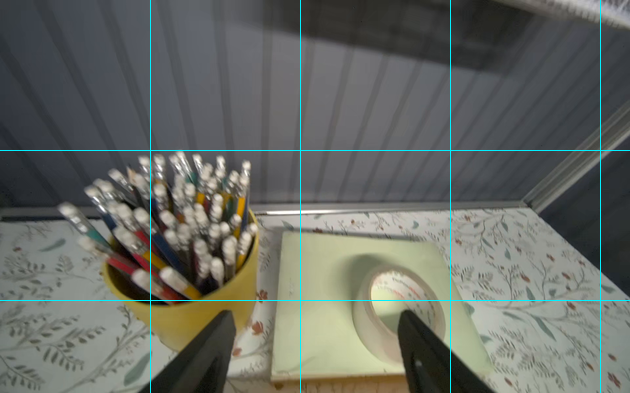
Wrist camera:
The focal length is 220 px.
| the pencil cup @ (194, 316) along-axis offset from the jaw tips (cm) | 5 |
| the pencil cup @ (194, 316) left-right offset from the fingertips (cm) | 9 to the left |
